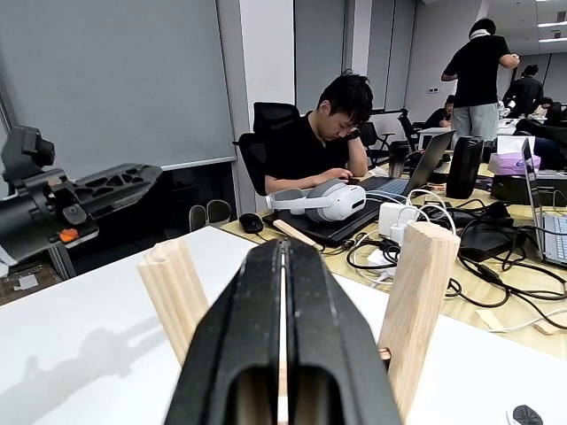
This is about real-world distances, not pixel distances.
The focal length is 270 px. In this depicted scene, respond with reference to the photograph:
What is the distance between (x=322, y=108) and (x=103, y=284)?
988 millimetres

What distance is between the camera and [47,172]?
23.0 cm

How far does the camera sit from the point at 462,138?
3.138ft

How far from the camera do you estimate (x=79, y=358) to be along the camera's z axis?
1.220 feet

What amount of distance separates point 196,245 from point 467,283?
59.4 cm

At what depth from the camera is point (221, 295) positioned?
0.07 metres

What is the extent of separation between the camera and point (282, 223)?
0.72m

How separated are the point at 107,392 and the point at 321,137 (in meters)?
1.14

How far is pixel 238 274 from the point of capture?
7.5 centimetres

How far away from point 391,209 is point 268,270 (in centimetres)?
60.3

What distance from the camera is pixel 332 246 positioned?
66.2cm

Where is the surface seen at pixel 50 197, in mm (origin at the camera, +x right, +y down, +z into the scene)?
(-198, -26, 229)

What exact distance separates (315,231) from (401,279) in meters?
0.49

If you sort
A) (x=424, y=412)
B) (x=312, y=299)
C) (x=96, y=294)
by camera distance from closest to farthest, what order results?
(x=312, y=299), (x=424, y=412), (x=96, y=294)

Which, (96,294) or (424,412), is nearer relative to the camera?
(424,412)

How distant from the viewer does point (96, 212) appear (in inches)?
10.12

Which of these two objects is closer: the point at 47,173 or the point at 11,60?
the point at 47,173

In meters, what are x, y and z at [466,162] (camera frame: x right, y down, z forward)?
(0.648, -0.234, 0.955)

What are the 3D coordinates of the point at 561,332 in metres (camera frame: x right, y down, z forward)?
(0.412, 0.155, 0.391)

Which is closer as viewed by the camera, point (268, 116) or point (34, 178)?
point (34, 178)

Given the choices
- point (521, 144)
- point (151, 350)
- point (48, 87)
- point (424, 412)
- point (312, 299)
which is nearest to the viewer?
point (312, 299)

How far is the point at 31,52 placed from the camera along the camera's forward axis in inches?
41.74

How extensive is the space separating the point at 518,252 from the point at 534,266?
5.4 centimetres
